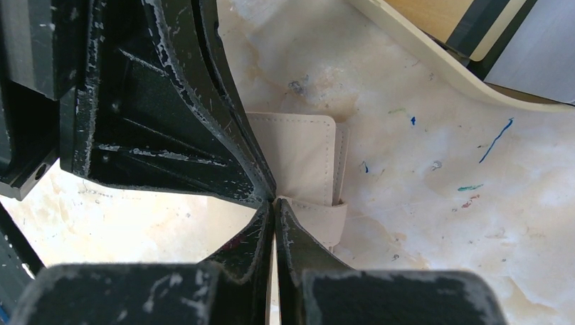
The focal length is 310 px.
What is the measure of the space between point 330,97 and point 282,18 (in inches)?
1.94

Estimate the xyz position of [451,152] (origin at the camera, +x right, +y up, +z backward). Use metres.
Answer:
(0.083, 0.005, -0.155)

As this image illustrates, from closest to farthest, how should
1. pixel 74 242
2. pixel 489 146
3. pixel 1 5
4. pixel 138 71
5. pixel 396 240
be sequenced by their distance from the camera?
1. pixel 1 5
2. pixel 138 71
3. pixel 489 146
4. pixel 396 240
5. pixel 74 242

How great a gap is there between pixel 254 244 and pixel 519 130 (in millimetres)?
138

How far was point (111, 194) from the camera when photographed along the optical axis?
0.221 m

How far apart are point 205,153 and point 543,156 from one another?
0.509 feet

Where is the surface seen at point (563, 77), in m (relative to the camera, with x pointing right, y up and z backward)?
(0.090, 0.028, -0.100)

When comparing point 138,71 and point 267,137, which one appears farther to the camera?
point 267,137

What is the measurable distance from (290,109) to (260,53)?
35 millimetres

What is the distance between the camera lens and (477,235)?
16.0cm

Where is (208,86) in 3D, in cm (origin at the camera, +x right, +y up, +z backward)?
(-2.6, 2.5, -10.0)

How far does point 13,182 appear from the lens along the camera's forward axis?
93mm

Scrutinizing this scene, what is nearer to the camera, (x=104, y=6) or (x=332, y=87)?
(x=104, y=6)

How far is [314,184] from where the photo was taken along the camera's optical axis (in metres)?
0.148

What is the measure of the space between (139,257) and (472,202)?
223 millimetres

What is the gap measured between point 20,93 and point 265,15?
11.8 centimetres

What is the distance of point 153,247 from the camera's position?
22.1 centimetres

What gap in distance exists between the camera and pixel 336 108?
166mm

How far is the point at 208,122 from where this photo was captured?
0.101 meters

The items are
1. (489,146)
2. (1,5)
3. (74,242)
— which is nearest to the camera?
(1,5)

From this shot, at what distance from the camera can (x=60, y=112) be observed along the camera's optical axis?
0.301 feet

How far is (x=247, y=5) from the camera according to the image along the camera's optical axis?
6.55 inches

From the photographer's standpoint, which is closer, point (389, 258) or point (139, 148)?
point (139, 148)
